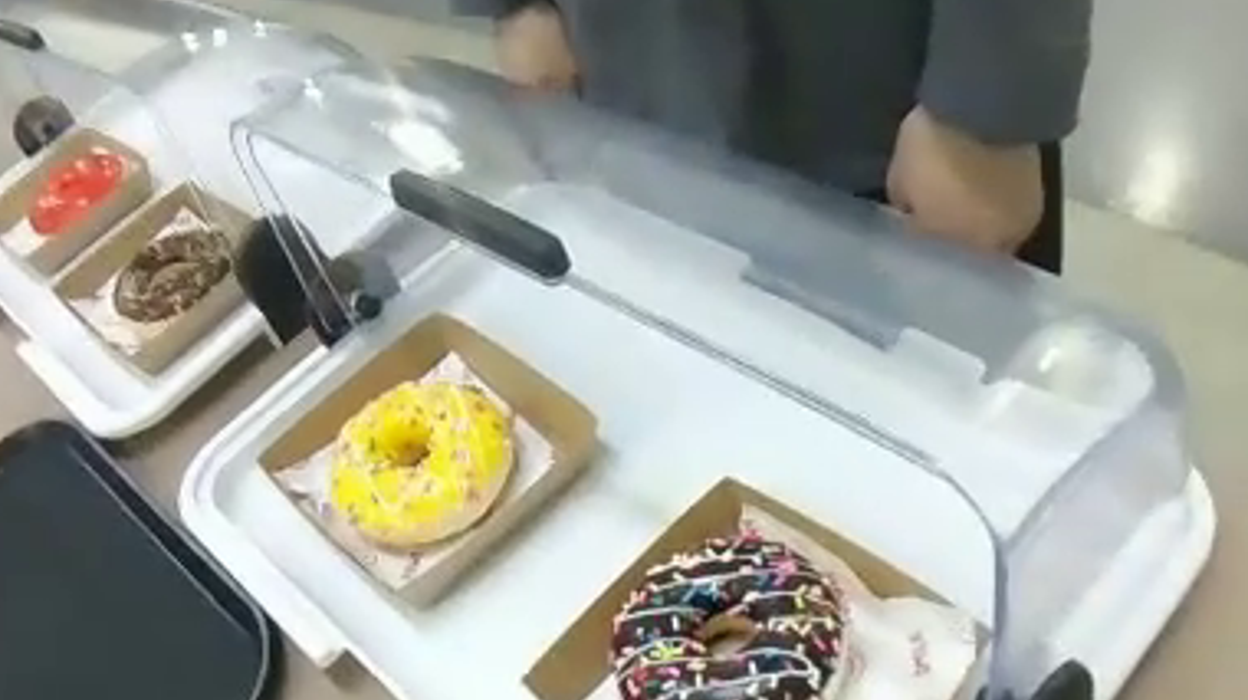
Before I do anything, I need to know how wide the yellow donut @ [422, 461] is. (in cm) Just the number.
9.0
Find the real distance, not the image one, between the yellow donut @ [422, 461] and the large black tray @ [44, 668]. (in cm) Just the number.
24.4
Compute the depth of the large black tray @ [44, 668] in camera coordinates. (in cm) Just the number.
61.8
